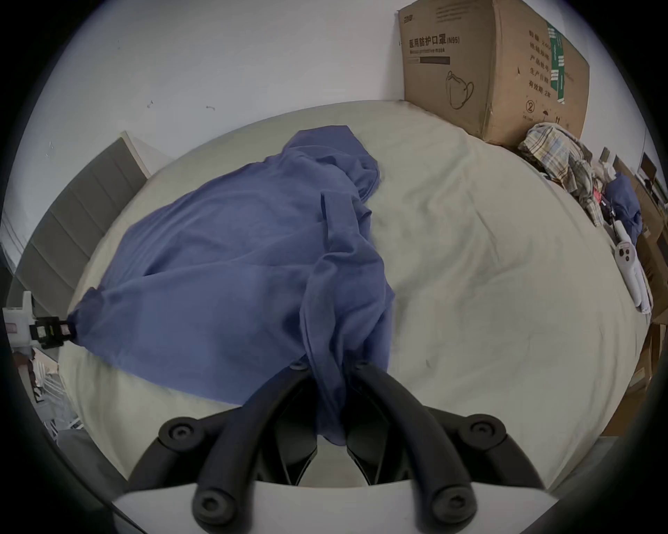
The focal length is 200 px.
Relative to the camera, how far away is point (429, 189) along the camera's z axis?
21.9 cm

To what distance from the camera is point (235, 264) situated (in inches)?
7.07

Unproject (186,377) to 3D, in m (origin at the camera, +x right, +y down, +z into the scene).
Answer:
(-0.132, 0.098, 0.126)

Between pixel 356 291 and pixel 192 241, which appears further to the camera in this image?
pixel 192 241

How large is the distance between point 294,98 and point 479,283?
39.54 inches

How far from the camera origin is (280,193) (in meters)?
0.24

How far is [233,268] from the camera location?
0.18 m

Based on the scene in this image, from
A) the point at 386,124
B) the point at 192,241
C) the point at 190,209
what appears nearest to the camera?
the point at 192,241

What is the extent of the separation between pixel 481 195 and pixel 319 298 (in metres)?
0.25

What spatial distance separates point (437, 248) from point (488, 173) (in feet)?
0.72

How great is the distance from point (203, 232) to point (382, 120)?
50.4cm

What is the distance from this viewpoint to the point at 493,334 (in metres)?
0.12

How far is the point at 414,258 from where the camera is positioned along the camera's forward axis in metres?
0.17

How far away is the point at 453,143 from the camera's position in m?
0.31

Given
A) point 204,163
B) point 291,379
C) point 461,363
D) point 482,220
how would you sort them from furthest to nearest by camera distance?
point 204,163
point 482,220
point 461,363
point 291,379

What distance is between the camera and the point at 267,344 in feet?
0.46

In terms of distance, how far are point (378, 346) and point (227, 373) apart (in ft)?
0.39

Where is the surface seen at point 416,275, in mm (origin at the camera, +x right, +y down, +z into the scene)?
(69, 6, 155)

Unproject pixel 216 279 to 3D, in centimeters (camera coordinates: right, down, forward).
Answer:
(-11.7, 1.2, 17.4)

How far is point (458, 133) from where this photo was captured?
0.35 metres

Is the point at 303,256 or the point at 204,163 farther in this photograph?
the point at 204,163

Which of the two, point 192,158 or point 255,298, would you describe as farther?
point 192,158

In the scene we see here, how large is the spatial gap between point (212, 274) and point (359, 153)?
266 millimetres
